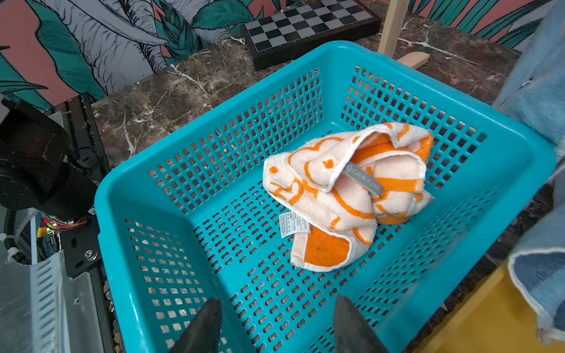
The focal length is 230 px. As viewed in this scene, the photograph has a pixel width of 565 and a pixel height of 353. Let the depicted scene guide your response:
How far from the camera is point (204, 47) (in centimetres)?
59.8

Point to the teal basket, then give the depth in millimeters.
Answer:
(121,188), 227 millimeters

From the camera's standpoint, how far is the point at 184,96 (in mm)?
454

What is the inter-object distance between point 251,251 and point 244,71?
14.25 inches

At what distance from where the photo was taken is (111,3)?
0.437 m

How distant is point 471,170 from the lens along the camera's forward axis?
24.2 cm

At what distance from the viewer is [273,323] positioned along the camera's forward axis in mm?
231

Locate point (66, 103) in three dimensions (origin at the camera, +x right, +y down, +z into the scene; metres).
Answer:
(-0.480, -0.150, 0.481)

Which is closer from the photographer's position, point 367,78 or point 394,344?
point 394,344

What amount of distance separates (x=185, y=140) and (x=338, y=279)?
222 millimetres

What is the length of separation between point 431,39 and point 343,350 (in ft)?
1.883

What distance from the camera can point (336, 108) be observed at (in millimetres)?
353

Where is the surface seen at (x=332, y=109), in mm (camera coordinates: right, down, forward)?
(77, -96, 357)

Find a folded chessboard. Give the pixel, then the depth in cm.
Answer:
(311, 25), 49.5 cm

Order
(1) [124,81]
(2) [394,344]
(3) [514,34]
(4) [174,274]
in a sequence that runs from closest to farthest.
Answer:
(2) [394,344] → (4) [174,274] → (3) [514,34] → (1) [124,81]

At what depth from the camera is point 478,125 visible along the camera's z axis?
8.85 inches

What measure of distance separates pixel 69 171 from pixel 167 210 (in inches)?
5.44

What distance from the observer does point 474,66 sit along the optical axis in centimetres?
41.6

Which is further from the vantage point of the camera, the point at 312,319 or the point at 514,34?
the point at 514,34
